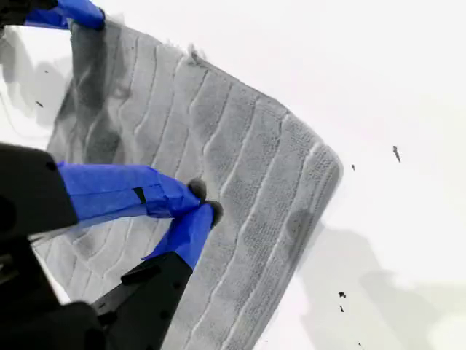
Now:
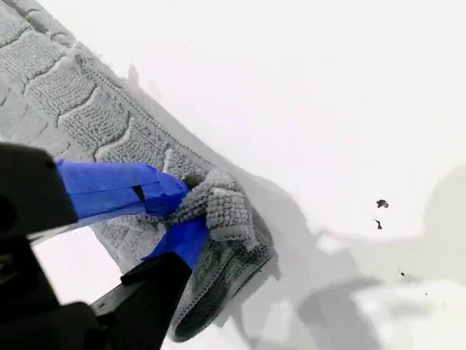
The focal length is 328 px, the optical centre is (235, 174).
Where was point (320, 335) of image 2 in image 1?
out of view
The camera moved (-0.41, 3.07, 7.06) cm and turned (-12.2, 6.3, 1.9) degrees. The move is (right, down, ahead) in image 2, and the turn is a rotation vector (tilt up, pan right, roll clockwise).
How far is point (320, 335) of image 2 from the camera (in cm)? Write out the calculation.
Same point in image 1: out of view, so can't triangulate
Depth by eye ≈ 14.7 cm
